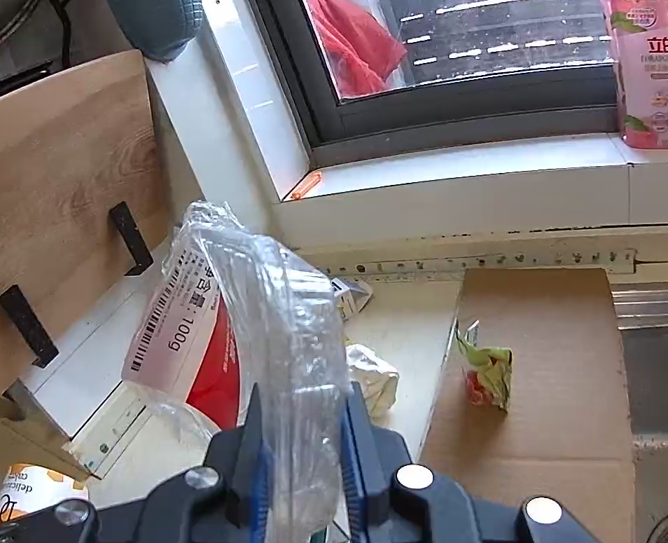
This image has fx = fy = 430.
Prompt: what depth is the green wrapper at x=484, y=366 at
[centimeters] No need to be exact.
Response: about 29 cm

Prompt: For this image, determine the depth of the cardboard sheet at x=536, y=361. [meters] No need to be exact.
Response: about 0.33 m

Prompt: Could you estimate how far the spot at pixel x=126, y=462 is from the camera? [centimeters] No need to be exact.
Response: about 38 cm

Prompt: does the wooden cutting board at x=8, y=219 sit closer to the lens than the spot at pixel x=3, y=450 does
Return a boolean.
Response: true

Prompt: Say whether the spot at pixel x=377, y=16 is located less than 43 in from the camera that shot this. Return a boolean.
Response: true

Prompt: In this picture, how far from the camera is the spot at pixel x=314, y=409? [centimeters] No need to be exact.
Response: about 10 cm

